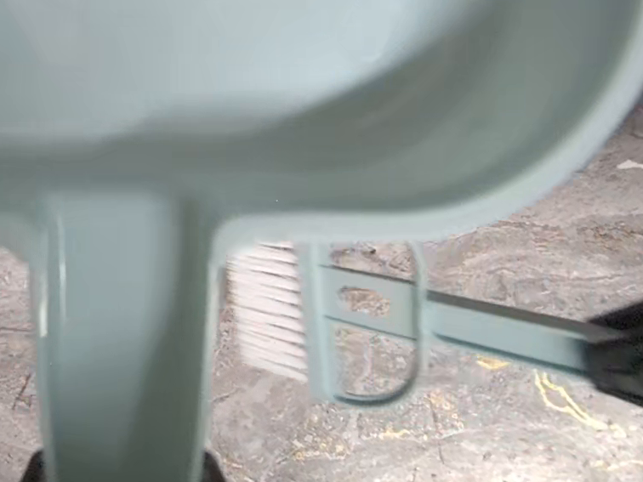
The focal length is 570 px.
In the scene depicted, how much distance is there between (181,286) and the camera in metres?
0.069

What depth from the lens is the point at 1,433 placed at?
36.6 cm

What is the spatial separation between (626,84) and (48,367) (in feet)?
0.223

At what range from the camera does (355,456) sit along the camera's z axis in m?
0.375

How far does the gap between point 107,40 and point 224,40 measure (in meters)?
0.015

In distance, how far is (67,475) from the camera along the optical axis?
0.071 m

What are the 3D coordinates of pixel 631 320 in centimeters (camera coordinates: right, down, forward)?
(9.1, 2.1, 22.6)

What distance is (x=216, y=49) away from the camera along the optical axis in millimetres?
72

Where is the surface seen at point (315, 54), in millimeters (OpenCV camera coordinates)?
(-1, -23, 75)

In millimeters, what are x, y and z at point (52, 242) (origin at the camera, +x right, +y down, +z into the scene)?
(-31, 1, 63)

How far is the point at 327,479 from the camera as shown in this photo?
375mm

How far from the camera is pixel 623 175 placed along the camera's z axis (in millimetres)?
376

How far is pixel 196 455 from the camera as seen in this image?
0.076 meters

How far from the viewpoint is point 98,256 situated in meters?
0.065

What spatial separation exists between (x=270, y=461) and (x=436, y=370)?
0.110m
